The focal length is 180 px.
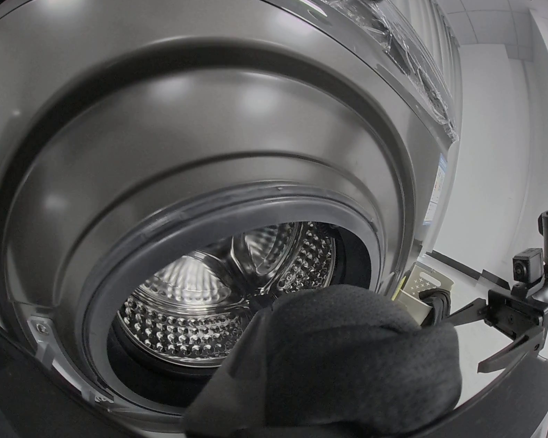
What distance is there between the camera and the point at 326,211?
12.1 centimetres

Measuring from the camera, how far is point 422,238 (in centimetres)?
25.4

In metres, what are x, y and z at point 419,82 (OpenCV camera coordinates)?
(0.138, -0.129, 0.112)

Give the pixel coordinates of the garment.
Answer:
(358, 359)

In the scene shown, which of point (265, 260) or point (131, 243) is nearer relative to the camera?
point (131, 243)

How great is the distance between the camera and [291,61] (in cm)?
7.2

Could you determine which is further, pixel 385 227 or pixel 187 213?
pixel 385 227

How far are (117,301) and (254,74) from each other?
0.461ft

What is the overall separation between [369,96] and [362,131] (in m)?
0.026

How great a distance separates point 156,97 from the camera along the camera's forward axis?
5.8 cm

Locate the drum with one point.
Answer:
(220, 297)

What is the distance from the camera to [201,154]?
79 millimetres

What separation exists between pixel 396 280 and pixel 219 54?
1.126ft

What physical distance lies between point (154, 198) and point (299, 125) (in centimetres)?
8.5

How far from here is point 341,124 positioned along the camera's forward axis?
0.105 metres

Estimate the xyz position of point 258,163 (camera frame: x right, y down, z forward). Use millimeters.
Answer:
(-8, -30, 94)

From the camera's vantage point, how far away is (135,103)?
2.16 inches

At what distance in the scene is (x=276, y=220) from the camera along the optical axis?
10.5 cm

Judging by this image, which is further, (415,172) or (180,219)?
(415,172)
